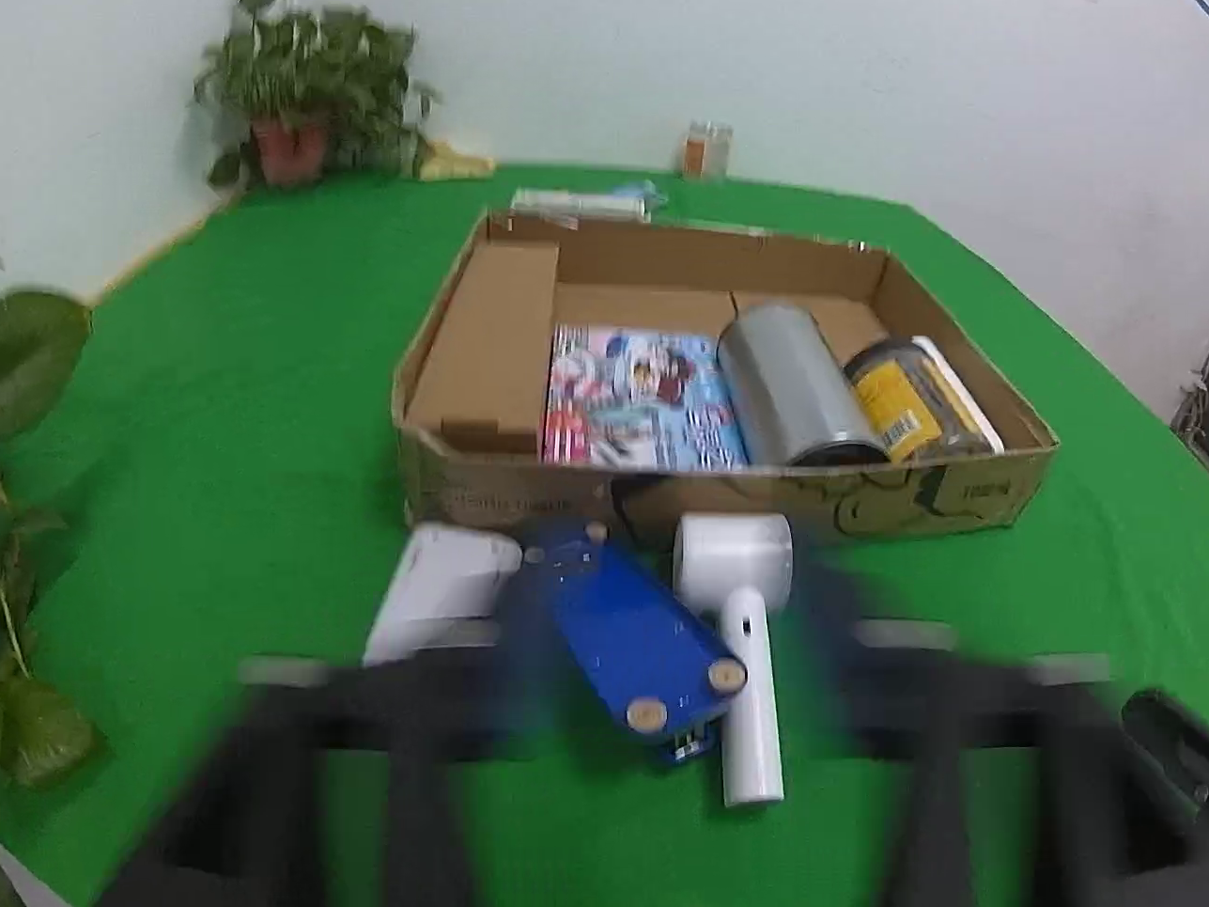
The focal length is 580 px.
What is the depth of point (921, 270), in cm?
84.1
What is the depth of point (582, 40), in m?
0.93
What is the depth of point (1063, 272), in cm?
139.3
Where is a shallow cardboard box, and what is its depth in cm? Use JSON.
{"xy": [472, 378], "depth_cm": 35.1}
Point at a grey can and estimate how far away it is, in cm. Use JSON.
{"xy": [796, 408], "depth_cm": 34.7}
